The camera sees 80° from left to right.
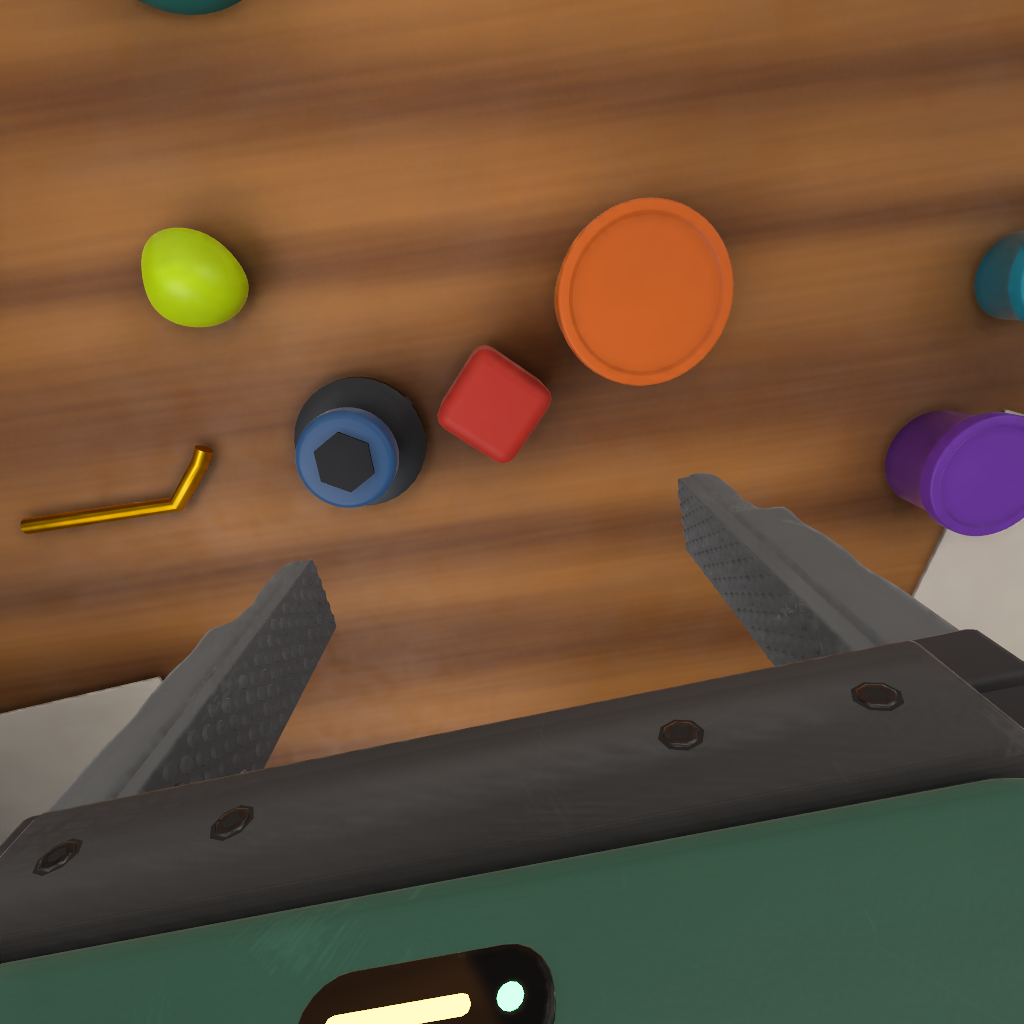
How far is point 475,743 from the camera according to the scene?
0.07m

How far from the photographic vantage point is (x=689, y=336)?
29.9 centimetres

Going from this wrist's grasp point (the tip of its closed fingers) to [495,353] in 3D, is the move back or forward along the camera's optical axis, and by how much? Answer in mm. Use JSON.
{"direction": "forward", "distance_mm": 126}

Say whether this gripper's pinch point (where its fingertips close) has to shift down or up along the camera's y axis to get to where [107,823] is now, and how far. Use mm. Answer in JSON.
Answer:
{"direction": "down", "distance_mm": 24}

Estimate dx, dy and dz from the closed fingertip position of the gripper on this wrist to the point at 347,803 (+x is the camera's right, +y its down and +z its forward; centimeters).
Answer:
(-1.5, 1.9, -11.8)

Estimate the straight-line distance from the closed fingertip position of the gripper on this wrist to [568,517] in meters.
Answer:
0.20

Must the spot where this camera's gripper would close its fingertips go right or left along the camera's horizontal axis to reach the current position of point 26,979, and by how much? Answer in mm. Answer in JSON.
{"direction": "left", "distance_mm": 40}

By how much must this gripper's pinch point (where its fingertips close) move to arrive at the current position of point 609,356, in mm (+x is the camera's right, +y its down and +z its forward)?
(51, -89, 114)

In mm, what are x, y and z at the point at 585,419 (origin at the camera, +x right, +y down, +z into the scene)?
(44, -56, 367)

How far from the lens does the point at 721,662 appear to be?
42.6cm

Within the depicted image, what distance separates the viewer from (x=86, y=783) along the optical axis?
100mm

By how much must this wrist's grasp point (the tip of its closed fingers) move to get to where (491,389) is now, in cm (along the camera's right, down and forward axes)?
(-0.7, -7.5, 12.6)

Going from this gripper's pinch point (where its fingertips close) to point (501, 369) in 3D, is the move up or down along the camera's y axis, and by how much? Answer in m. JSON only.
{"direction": "up", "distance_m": 0.085}

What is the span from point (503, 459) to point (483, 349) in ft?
0.19

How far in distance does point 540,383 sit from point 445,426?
0.05 m

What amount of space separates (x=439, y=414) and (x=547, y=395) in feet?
0.19

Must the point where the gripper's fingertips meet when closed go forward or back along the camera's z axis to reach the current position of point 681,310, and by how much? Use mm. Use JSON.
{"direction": "forward", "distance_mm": 109}

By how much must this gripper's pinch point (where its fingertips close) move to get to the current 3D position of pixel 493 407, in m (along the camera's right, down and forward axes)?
(-0.006, -0.067, 0.129)

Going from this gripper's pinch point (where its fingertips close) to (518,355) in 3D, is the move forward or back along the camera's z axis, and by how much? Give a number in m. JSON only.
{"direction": "forward", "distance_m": 0.168}

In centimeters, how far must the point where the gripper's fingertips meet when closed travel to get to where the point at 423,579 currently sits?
21.8
